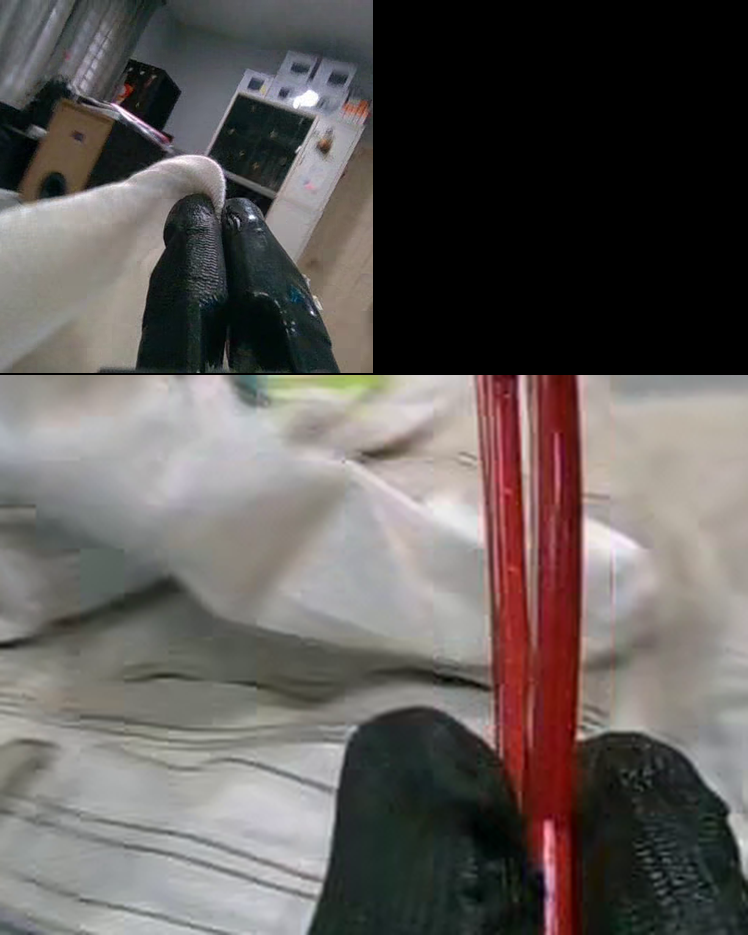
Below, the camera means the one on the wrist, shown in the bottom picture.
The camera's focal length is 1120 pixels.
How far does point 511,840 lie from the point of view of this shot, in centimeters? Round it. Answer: 8 cm from the camera.
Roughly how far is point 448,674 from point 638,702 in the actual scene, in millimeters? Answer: 55 mm or so.
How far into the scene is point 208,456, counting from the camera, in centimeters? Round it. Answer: Maybe 30 cm.
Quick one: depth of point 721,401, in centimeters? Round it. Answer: Approximately 45 cm.
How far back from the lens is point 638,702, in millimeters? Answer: Roughly 318 mm.
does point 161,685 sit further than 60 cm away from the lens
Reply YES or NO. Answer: NO
